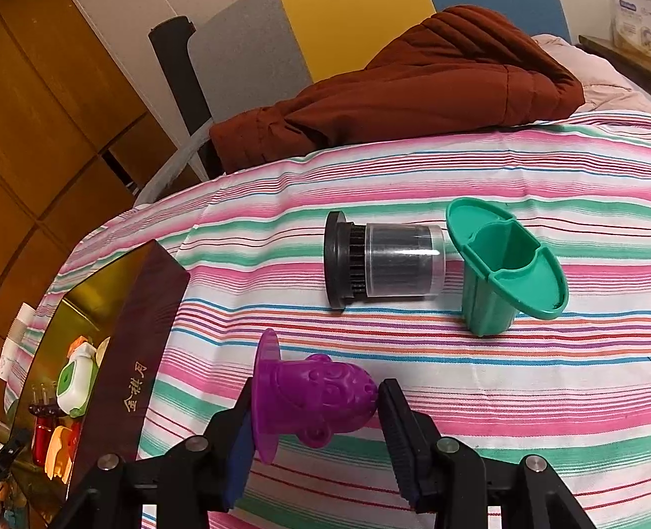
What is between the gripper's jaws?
A purple plastic piece shaped like a head is between the jaws.
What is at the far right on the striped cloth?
A green plastic cup-like piece
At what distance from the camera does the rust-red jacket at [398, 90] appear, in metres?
0.285 metres.
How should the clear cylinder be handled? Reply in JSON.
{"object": "clear cylinder", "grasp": "across its sides", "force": "gentle", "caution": "it is lying on its side and may roll"}
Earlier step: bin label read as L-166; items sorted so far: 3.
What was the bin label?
L-166
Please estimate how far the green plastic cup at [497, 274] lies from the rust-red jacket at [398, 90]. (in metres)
0.260 metres.
